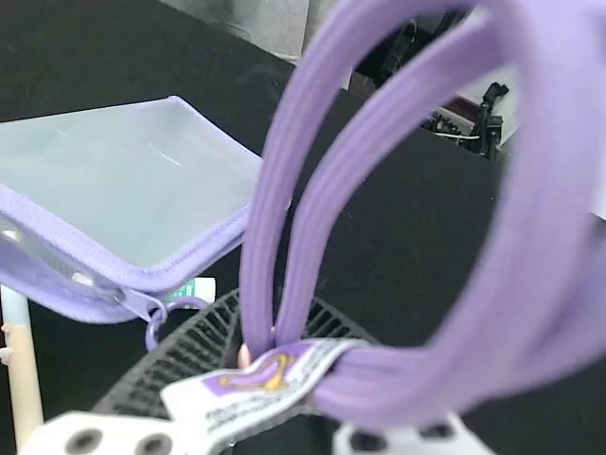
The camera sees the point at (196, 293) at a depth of 265 millimeters.
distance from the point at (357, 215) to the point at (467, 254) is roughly 97 millimeters
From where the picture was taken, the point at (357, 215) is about 339 millimeters away.
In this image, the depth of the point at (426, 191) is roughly 374 millimeters.
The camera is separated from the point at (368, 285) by 309 millimeters.
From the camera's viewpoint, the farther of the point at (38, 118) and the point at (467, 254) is the point at (467, 254).
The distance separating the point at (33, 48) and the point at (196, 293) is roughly 243 millimeters.
